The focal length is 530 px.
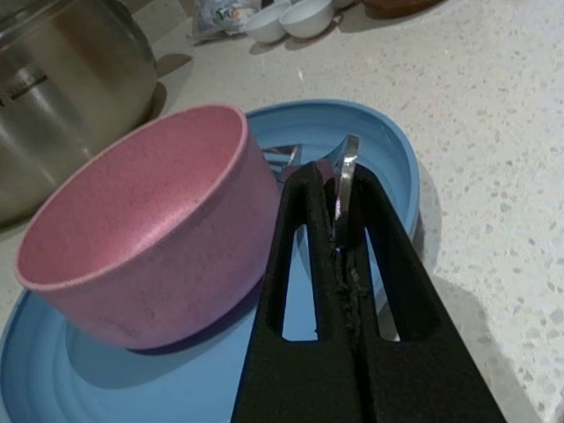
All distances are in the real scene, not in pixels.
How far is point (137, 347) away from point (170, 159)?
4.12 inches

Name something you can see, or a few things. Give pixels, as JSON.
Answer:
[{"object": "light-blue plate", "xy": [92, 396]}, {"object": "pink bowl", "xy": [149, 225]}, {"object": "speckled white table", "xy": [550, 84]}, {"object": "fork", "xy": [347, 183]}, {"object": "lidded steel pot", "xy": [1, 118]}]

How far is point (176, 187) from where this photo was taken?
29.0 centimetres

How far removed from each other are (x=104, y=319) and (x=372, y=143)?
5.38 inches

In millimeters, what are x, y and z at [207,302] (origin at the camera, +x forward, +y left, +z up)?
(206, 28, -35)

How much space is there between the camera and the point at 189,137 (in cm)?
27.5

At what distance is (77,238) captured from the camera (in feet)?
0.861

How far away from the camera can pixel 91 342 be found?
0.247 meters

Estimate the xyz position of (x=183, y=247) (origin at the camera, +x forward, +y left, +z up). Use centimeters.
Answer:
(18.8, 3.4, -1.2)

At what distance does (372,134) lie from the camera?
243 millimetres

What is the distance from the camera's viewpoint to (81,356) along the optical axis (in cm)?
24.1

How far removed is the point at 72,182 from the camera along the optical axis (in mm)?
267

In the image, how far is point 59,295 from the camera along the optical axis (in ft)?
0.628

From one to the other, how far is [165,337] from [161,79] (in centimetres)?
39.5

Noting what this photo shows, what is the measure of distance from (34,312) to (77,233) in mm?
42
